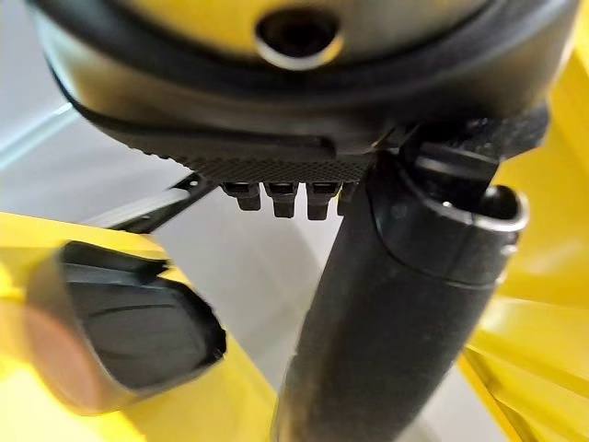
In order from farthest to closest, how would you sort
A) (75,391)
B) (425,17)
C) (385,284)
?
1. (75,391)
2. (385,284)
3. (425,17)

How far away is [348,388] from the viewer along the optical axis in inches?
2.73

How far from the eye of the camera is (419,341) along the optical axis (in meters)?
0.060

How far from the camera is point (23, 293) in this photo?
4.01 inches

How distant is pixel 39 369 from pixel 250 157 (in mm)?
104

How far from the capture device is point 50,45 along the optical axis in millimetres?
42

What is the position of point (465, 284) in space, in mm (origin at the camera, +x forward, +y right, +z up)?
(54, 31, -10)

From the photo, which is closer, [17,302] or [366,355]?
[366,355]

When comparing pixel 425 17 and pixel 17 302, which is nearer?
pixel 425 17

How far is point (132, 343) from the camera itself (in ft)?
0.386

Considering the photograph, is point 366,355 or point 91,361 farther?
point 91,361

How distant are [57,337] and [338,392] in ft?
0.318

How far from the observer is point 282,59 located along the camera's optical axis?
0.042 m

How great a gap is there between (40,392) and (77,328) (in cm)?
2.1

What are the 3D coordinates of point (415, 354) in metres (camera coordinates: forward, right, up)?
(0.062, 0.025, -0.028)

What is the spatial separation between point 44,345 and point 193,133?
0.319ft

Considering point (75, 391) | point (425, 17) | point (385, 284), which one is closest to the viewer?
point (425, 17)

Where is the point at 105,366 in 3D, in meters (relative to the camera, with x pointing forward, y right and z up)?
(0.097, -0.071, -0.047)

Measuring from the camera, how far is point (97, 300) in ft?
0.387

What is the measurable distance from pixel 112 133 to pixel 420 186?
6.2cm

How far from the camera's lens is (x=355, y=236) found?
0.060m

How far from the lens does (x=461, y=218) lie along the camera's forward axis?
1.98 inches
